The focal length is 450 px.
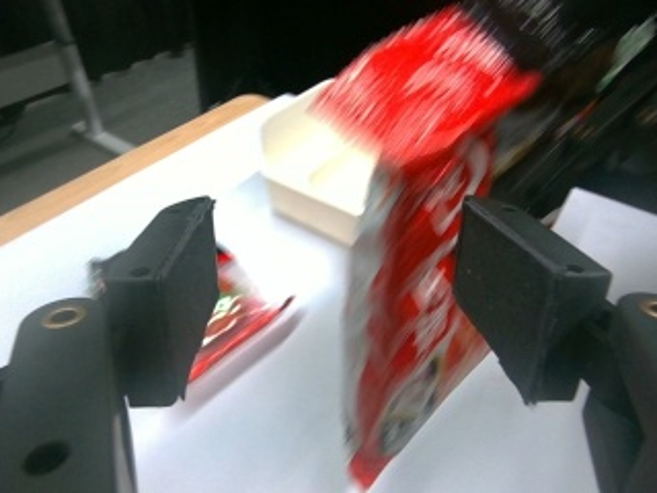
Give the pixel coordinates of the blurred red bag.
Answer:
(430,206)

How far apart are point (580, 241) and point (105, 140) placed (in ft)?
5.862

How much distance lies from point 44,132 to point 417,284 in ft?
7.170

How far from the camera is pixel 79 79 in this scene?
5.312 ft

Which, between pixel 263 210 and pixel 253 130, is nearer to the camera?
pixel 263 210

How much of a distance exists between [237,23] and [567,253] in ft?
5.139

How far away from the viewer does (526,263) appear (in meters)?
0.083

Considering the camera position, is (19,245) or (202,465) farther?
(19,245)

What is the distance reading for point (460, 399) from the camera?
0.308 metres

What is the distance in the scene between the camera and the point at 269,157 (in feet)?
1.393

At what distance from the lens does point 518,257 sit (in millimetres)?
85

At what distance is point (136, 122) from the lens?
1.942 m

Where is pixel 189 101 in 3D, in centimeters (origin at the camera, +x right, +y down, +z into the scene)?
(-66.7, -69.6, 211.3)

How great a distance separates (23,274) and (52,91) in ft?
6.821

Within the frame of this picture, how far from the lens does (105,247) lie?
0.400 metres

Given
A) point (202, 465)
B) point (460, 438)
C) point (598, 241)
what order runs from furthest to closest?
point (598, 241), point (460, 438), point (202, 465)

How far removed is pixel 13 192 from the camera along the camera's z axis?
1554 millimetres

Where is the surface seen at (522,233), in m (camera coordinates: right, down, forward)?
(0.038, -0.003, 0.089)
